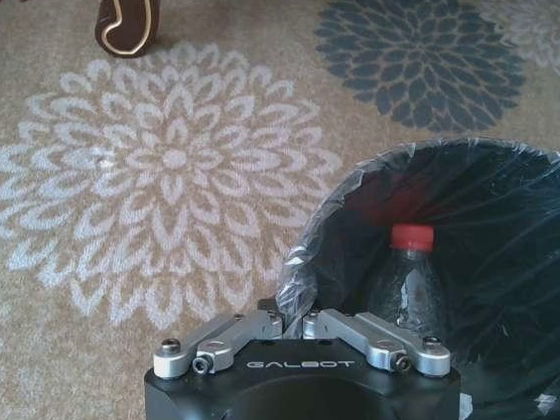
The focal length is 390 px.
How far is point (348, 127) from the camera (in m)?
0.58
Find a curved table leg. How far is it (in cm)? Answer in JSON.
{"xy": [125, 29], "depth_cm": 55.6}
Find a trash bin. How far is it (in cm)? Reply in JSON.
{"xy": [500, 201], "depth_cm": 22.9}
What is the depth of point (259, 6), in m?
0.69
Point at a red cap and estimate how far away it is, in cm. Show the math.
Position in the image: (408, 235)
Edge pixels: (393, 236), (433, 239)
Size in the image = √((433 - 393)² + (239 - 236)²) = 40 px
Physical size ≈ 2.4 cm
Depth = focal length × physical size / size in the image = 390 × 2.4 / 40 = 23.4 cm
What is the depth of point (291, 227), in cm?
50.0
